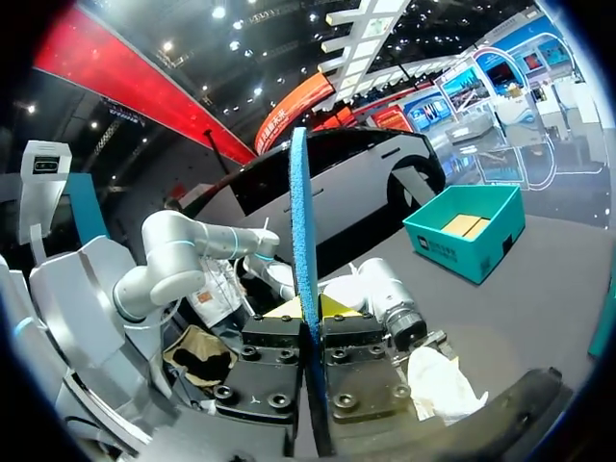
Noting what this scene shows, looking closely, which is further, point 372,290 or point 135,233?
point 135,233

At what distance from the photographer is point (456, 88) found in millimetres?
4464

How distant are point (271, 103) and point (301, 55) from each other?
2022 millimetres

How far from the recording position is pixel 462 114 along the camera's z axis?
470.1cm

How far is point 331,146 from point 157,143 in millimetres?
5452

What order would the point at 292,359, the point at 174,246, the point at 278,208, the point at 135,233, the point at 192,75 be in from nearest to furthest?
the point at 292,359, the point at 174,246, the point at 278,208, the point at 192,75, the point at 135,233

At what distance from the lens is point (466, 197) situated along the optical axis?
24.97 inches

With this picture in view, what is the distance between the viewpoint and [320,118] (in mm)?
6056

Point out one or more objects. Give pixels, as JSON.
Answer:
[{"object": "insole", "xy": [301, 289]}]

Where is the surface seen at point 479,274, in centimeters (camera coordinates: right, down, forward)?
(43.2, 13.3, 37.4)

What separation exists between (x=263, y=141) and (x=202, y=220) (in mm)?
4322

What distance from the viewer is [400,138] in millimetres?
2569

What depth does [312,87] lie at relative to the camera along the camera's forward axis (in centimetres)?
567.9

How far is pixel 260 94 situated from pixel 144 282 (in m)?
6.890

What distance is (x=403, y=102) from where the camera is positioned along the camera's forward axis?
5.749 metres

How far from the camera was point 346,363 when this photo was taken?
65 mm

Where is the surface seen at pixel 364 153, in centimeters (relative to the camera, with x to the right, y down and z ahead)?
(72.6, -92.5, 256.9)

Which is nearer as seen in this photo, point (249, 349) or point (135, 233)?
point (249, 349)
